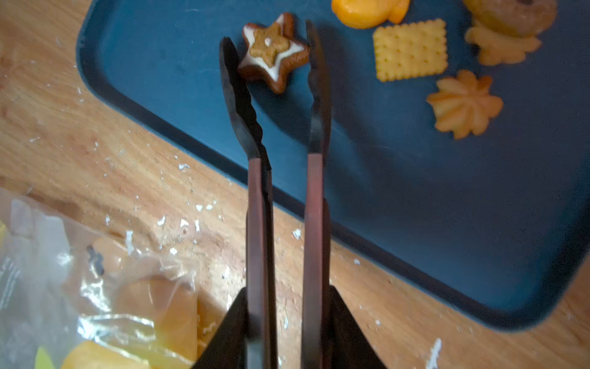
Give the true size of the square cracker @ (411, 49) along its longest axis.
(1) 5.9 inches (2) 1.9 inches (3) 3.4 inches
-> 2
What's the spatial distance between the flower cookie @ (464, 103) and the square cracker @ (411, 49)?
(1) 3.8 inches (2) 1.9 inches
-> 2
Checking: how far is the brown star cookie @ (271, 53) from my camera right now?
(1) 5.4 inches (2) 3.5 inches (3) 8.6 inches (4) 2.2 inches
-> 1
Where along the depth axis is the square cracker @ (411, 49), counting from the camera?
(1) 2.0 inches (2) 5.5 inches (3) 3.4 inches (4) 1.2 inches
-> 2
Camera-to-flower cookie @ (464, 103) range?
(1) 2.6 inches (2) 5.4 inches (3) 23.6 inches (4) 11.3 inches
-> 2
